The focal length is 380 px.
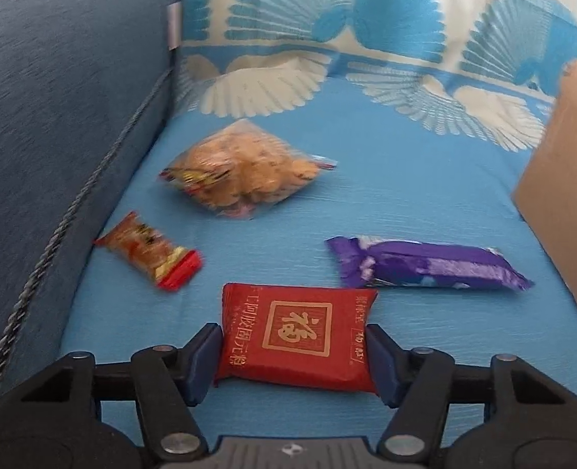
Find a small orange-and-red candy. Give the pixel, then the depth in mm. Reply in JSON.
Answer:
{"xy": [150, 251], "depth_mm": 194}

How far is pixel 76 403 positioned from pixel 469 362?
169mm

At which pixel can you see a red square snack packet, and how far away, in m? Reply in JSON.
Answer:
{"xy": [296, 333], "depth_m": 0.144}

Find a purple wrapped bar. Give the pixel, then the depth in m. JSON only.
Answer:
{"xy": [423, 265], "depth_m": 0.190}

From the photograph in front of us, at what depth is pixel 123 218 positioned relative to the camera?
0.222 m

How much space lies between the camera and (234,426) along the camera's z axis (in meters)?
0.138

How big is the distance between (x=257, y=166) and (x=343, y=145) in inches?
4.35

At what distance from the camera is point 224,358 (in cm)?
14.0

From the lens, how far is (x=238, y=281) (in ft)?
0.642

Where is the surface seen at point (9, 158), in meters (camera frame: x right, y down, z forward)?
(-0.113, -0.031, 0.122)

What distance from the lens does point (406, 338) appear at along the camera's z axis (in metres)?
0.175

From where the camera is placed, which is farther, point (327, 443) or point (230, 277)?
point (230, 277)

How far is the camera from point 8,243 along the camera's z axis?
12.4cm

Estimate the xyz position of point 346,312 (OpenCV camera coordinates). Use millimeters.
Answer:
(23, 31, 150)

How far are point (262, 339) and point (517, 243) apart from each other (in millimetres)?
198

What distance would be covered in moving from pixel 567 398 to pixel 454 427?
8.1cm

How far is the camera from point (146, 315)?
0.581 feet

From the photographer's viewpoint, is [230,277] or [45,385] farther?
[230,277]

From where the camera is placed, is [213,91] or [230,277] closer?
[230,277]

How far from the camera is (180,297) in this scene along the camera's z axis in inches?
7.34
